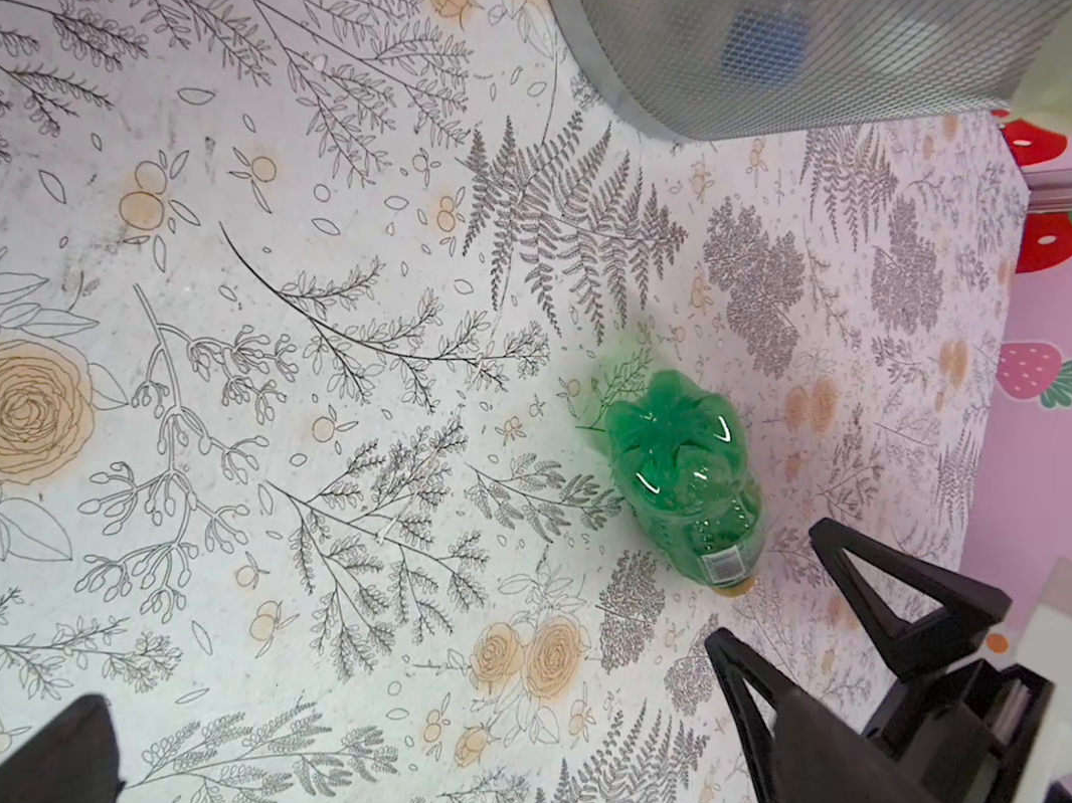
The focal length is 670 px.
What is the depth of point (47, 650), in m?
0.20
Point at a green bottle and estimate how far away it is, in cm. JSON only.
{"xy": [676, 435], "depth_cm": 29.7}
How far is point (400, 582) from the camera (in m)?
0.28
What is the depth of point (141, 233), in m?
0.21
